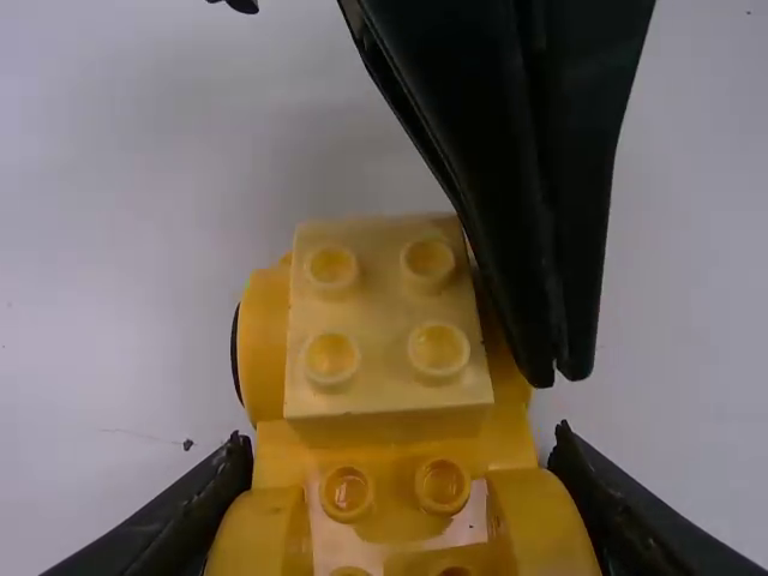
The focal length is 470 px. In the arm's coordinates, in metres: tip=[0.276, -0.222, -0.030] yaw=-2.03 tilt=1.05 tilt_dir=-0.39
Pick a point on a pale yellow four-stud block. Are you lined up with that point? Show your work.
Pale yellow four-stud block: at (381, 301)
Spot straight below the gripper: (396, 462)
Gap right in the picture ≈ 0.001 m
Gap up in the picture ≈ 0.021 m
Picture right, in the arm's axes = (cos(yaw), sin(yaw)) = (cos(-2.03), sin(-2.03)) = (-0.443, -0.896)
Picture up, in the arm's axes = (-sin(yaw), cos(yaw)) = (0.896, -0.443)
Move = gap right × picture right + gap up × picture up = 0.001 × (-0.443, -0.896) + 0.021 × (0.896, -0.443) = (0.018, -0.010) m
New position = tip + move = (0.276, -0.222) + (0.018, -0.010) = (0.294, -0.232) m
Distance to move = √(0.018² + (-0.010)²) = 0.021 m
Lined up (within 0.02 m)? 0.021 ≥ 0.02, so no
